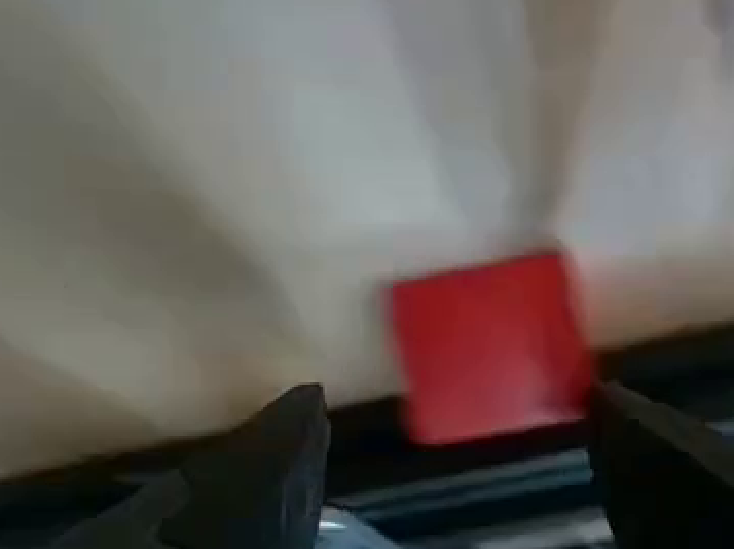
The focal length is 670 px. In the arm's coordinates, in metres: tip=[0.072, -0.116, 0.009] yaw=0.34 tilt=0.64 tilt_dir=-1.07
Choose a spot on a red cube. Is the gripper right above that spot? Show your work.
Red cube: pixel (490, 344)
Spot straight below the gripper: (464, 389)
Gap right in the image ≈ 0.004 m
Gap up in the image ≈ 0.004 m
Image right, in the arm's axes = (cos(yaw), sin(yaw)) = (cos(0.34), sin(0.34)) = (0.943, 0.333)
Image up, in the arm's axes = (-sin(yaw), cos(yaw)) = (-0.333, 0.943)
Move = gap right × image right + gap up × image up = 0.004 × (0.943, 0.333) + 0.004 × (-0.333, 0.943) = (0.002, 0.005) m
Target = tip + move = (0.072, -0.116) + (0.002, 0.005) = (0.074, -0.111) m
Length of the move = √(0.002² + 0.005²) = 0.005 m
Lined up (within 0.02 m)? 0.005 < 0.02, so yes
